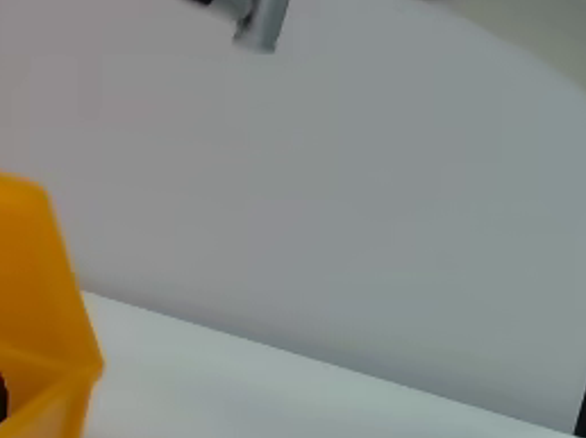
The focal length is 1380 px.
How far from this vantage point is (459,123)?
791 mm

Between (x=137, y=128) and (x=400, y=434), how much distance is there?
0.258 m

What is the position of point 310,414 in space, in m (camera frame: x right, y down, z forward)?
(0.008, 0.100, 0.701)

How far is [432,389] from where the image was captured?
2.678 ft

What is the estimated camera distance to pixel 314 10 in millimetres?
802

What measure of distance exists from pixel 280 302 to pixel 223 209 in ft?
0.214

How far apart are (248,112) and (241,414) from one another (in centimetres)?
21.3

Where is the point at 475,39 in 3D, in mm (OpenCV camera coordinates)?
(103, -101, 782)

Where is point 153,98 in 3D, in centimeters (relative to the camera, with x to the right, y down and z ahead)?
(-8.2, -7.1, 83.2)

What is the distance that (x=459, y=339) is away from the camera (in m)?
0.809

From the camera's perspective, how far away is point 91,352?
1.654 ft

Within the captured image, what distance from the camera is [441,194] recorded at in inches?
31.47

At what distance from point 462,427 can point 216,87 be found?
0.813 feet

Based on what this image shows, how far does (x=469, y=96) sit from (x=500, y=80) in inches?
0.79

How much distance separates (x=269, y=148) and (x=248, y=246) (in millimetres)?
60

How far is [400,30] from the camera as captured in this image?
792 mm

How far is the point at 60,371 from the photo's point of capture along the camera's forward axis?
19.52 inches

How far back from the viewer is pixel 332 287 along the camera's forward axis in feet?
2.697
